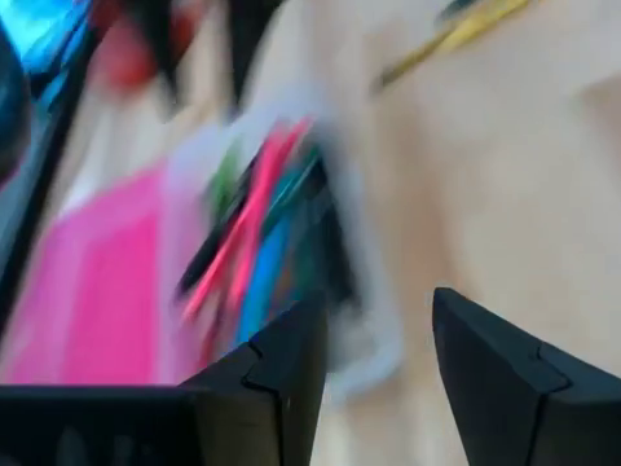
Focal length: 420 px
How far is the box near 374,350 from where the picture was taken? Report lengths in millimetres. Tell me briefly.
Estimated at 219mm.

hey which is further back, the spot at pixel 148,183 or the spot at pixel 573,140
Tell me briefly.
The spot at pixel 148,183 is further away.

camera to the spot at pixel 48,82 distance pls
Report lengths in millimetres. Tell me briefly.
597mm from the camera.

